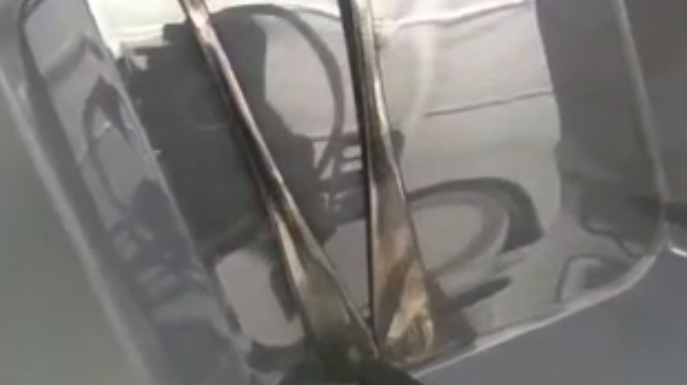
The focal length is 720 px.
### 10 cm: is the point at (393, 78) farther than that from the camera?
yes

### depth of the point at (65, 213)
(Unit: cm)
17.8 cm, roughly.

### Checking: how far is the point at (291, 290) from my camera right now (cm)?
About 19.1 cm.

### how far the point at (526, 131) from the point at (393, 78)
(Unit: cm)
About 3.9 cm, straight-line.

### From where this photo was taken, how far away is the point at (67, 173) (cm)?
Roughly 17.6 cm from the viewpoint.

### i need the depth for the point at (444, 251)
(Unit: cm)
Depth: 19.6 cm.

